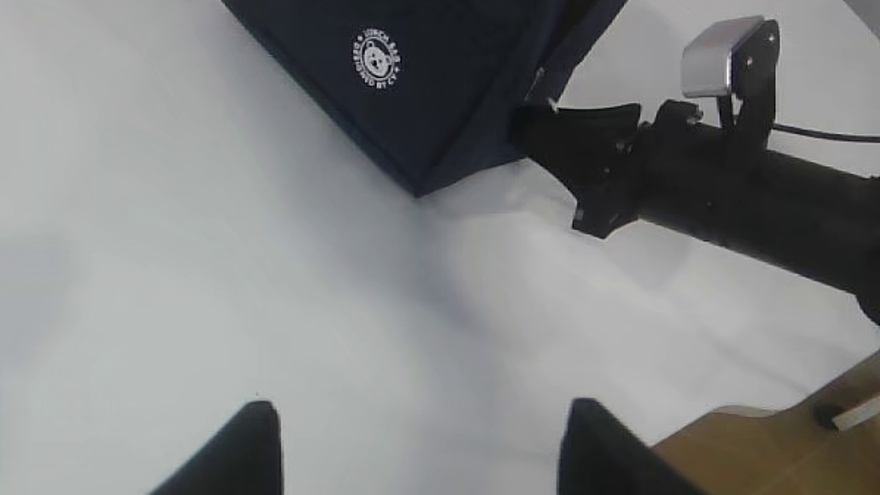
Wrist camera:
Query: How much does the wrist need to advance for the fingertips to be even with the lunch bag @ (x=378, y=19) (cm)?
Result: 31.4 cm
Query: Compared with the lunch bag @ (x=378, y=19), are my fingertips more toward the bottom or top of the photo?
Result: bottom
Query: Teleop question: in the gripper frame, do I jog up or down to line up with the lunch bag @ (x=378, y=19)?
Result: up
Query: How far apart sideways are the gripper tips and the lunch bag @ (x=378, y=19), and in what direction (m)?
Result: 0.021 m left
